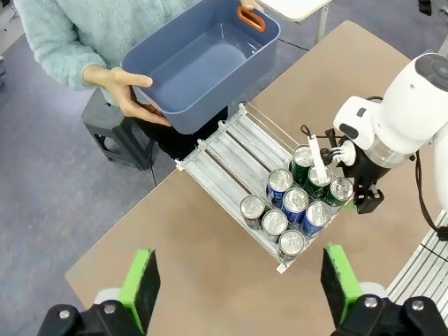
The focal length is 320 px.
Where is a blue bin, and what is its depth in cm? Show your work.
Position in the image: (215, 50)
Edge pixels: (150, 101), (260, 12)
Size in pixels = sqrt((260 - 150)^2 + (101 - 12)^2) = 141 px
Physical size: about 30.0 cm
Distance = focal length * physical size / size in pixels = 320 * 30.0 / 141 = 68.1 cm
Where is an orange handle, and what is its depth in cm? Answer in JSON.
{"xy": [248, 16], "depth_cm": 64.9}
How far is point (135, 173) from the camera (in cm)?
180.2
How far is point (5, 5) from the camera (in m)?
2.77
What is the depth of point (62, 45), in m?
0.60
